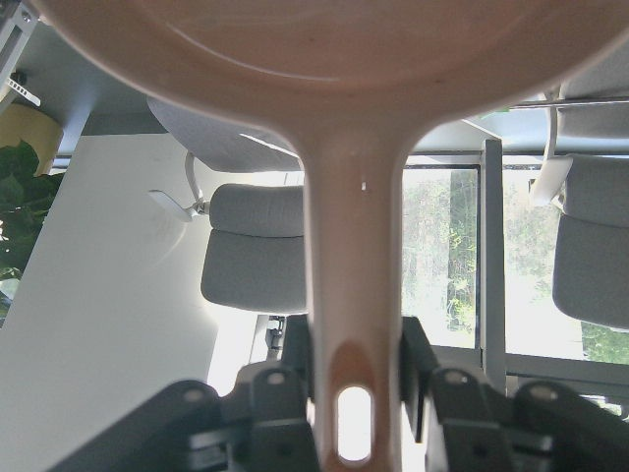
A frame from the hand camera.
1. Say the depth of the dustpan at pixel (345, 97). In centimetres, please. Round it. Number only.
15
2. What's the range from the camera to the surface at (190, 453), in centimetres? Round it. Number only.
10
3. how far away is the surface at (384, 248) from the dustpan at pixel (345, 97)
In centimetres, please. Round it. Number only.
5
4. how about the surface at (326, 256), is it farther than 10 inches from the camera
Nope.
